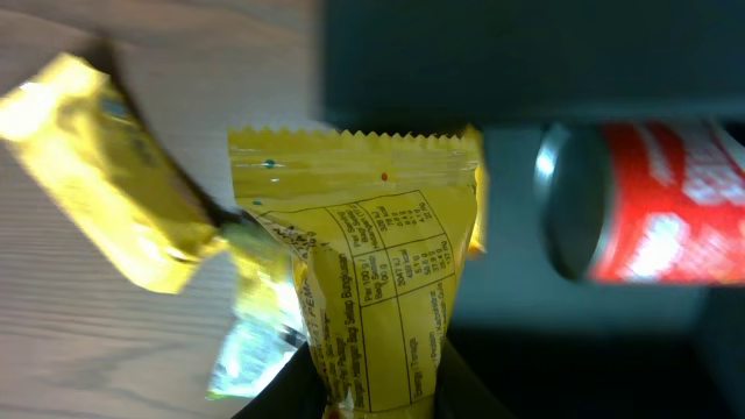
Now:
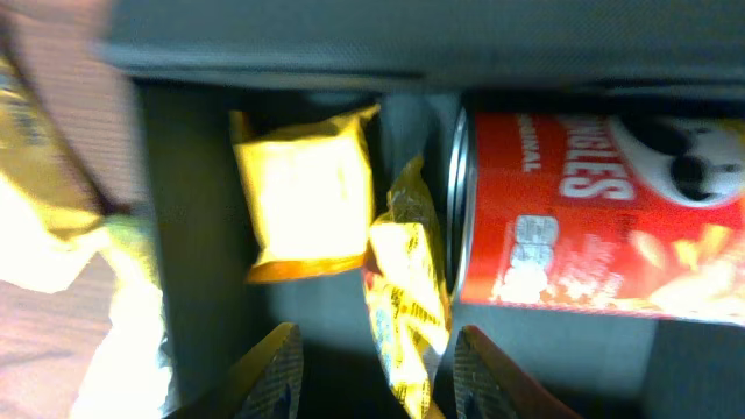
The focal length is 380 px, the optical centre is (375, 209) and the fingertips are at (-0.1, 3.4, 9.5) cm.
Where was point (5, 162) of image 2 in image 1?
[126, 185]
